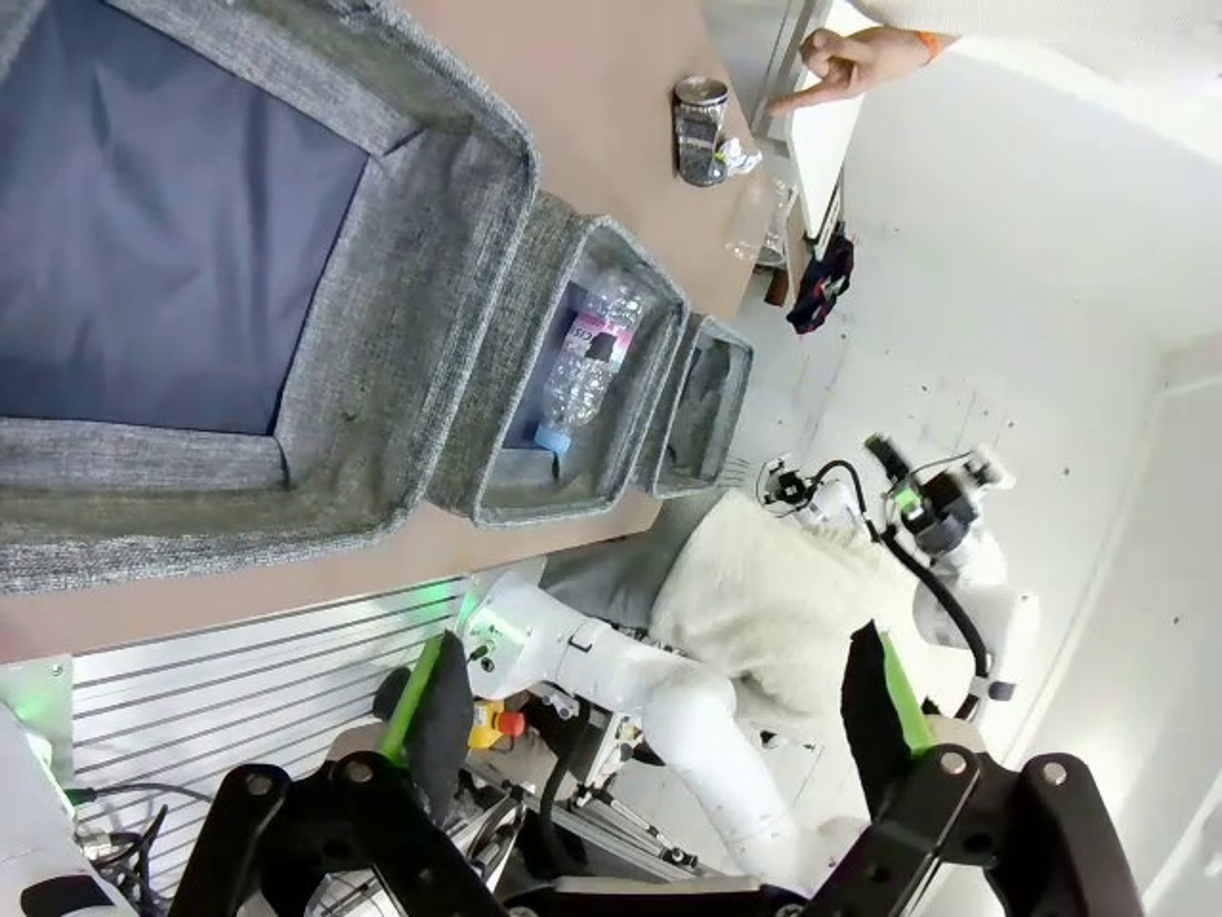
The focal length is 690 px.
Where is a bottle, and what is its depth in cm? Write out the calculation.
Location: (600, 335)
Edge pixels: (562, 349), (613, 374)
Size in pixels = sqrt((613 - 562)**2 + (374 - 349)**2) = 57 px
Physical size ~ 5.1 cm
Depth = focal length * physical size / size in pixels = 690 * 5.1 / 57 = 61.7 cm
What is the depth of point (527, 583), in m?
1.048
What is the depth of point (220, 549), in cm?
24.5
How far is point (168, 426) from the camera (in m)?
0.278
